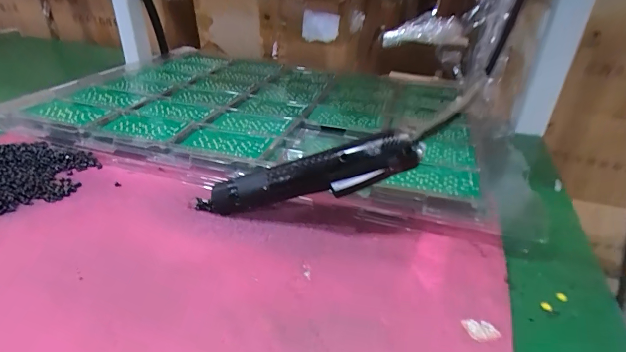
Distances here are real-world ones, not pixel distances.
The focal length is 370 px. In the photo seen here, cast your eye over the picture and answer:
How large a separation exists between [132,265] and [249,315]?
0.381ft

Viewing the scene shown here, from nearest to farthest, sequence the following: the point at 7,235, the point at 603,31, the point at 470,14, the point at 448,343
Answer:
1. the point at 448,343
2. the point at 7,235
3. the point at 603,31
4. the point at 470,14

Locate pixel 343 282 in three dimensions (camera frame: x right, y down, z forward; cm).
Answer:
(2.4, 8.5, 29.3)

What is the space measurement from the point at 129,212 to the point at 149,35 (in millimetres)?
562

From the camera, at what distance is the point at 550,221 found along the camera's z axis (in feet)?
1.265

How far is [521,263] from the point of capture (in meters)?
0.324

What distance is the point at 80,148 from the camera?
44.6cm

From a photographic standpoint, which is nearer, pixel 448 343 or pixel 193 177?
pixel 448 343

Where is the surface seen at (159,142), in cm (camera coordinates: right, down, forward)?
(-17.9, -3.9, 43.1)

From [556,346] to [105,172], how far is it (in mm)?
463

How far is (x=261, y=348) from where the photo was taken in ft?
0.795

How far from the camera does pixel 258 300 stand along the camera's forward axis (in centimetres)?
27.3

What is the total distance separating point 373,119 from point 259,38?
893mm

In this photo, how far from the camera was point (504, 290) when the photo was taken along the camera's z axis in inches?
11.33

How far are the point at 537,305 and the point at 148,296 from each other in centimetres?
30.1

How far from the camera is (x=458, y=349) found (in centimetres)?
24.4

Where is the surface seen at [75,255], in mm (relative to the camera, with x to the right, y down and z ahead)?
(-202, 68, 314)

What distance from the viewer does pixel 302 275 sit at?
29.6 cm

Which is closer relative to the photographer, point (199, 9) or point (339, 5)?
point (339, 5)

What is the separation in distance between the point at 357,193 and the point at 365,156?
0.066 metres

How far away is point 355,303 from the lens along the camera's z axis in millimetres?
276

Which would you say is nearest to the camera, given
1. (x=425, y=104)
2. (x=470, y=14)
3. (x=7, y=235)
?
(x=7, y=235)

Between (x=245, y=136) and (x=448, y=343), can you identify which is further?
(x=245, y=136)
